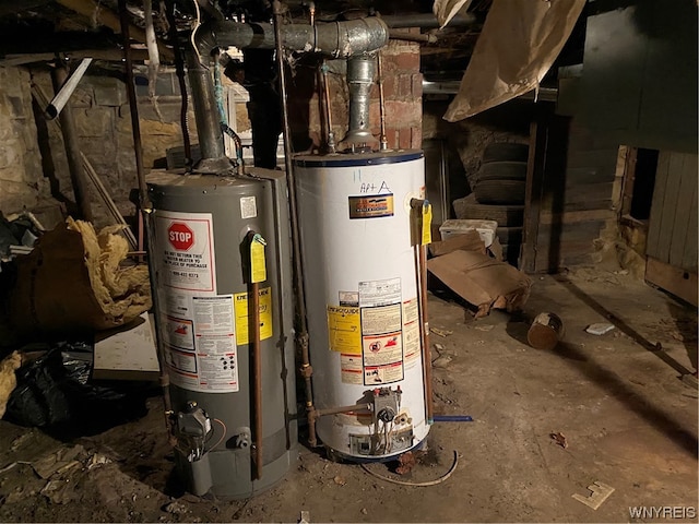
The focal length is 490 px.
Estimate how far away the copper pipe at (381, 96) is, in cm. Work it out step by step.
Edge pixels: (380, 51), (383, 150)
Physical span ~ 37.0 cm
Span in the image = sqrt((383 - 380)**2 + (150 - 51)**2) = 99 px
Depth = focal length * physical span / span in the image = 490 * 37.0 / 99 = 183.1 cm
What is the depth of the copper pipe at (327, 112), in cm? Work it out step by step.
Edge pixels: (320, 64), (330, 153)
Physical span ~ 34.2 cm
Span in the image = sqrt((330 - 320)**2 + (153 - 64)**2) = 90 px
Depth = focal length * physical span / span in the image = 490 * 34.2 / 90 = 186.2 cm
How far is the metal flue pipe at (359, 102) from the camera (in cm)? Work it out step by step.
Edge pixels: (357, 55), (359, 147)
Physical span ~ 32.7 cm
Span in the image = sqrt((359 - 357)**2 + (147 - 55)**2) = 92 px
Depth = focal length * physical span / span in the image = 490 * 32.7 / 92 = 174.2 cm
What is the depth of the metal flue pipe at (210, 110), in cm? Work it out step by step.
Edge pixels: (209, 46), (220, 173)
Physical span ~ 40.1 cm
Span in the image = sqrt((220 - 209)**2 + (173 - 46)**2) = 127 px
Depth = focal length * physical span / span in the image = 490 * 40.1 / 127 = 154.7 cm
